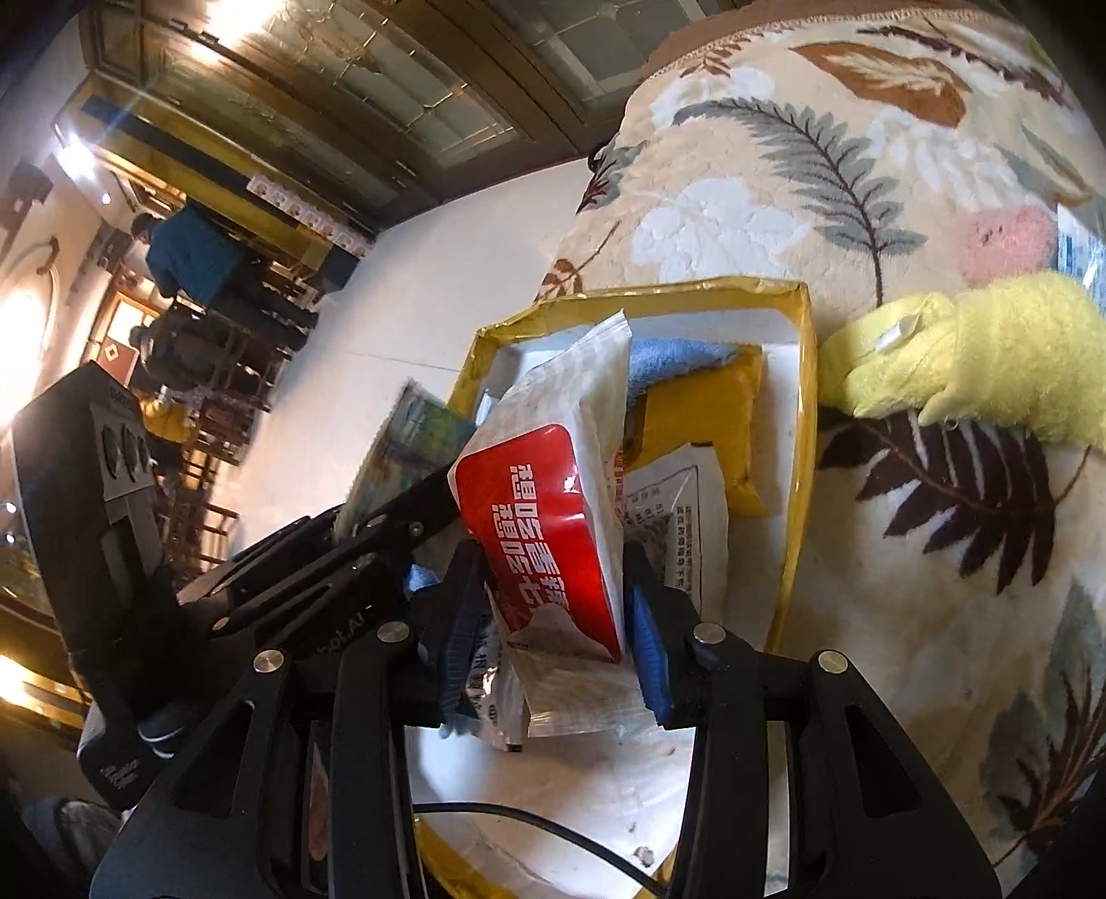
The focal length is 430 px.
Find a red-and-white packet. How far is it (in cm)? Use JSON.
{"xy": [531, 482], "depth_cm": 10.3}
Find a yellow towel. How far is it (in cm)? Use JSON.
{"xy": [881, 369], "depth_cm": 10.8}
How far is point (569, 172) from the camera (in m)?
1.109
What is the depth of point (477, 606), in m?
0.099
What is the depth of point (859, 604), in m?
0.117
